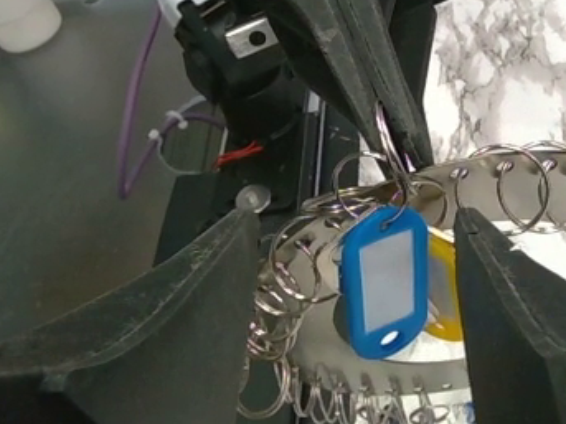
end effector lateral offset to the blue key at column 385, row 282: right: 0.7 centimetres
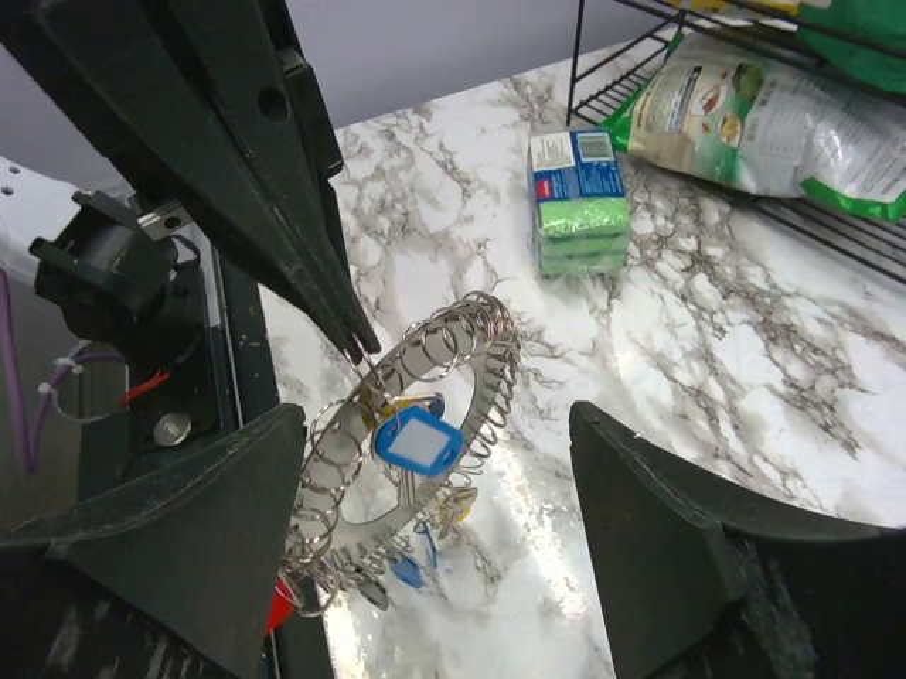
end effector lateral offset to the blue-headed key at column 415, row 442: left: 0.8 centimetres
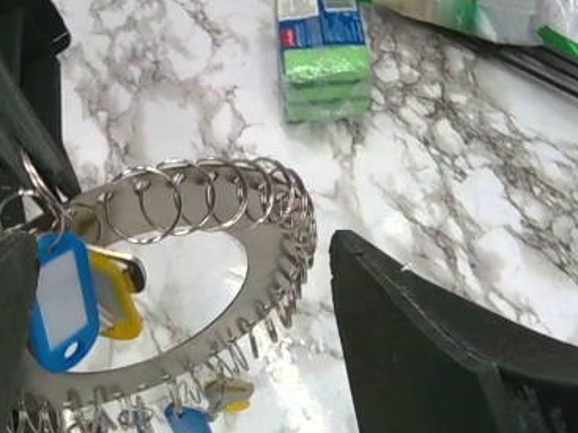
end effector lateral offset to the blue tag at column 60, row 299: left: 3.3 centimetres
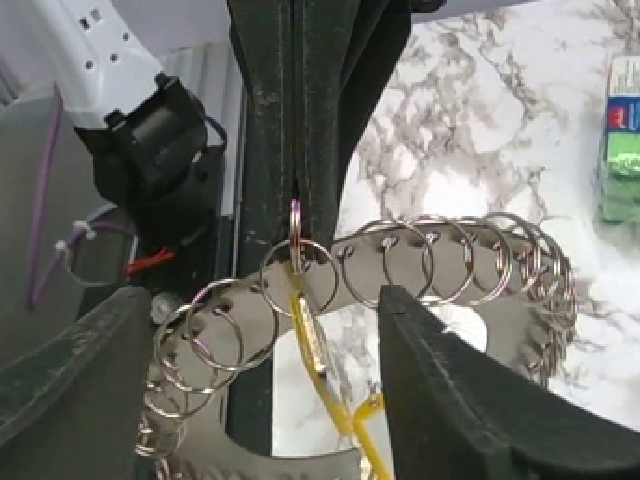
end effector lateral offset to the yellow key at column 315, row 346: right: 1.1 centimetres
